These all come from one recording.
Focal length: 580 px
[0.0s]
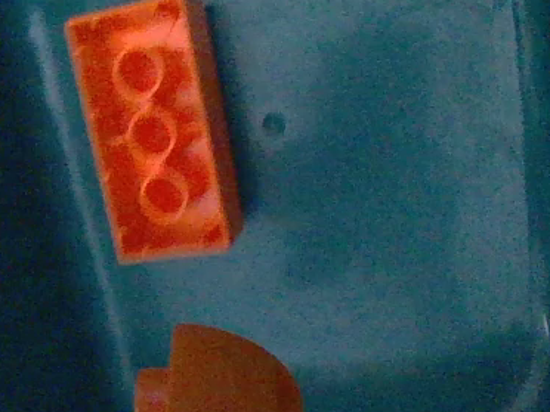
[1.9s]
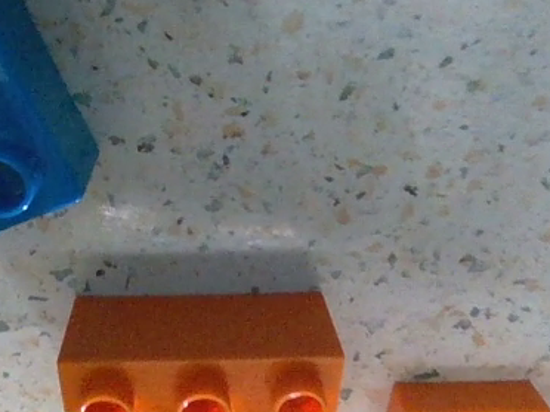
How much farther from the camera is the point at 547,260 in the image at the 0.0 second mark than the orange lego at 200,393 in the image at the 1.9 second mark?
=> 67mm
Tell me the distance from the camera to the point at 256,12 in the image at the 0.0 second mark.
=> 156mm
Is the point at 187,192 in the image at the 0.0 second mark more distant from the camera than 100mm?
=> Yes
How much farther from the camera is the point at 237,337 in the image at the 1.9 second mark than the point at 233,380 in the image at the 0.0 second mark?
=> 22mm
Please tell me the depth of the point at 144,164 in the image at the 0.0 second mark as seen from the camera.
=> 150mm
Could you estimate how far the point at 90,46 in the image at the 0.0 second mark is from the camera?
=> 144mm
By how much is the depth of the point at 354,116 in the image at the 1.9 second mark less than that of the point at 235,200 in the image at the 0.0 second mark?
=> 65mm
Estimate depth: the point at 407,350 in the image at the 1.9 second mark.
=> 123mm
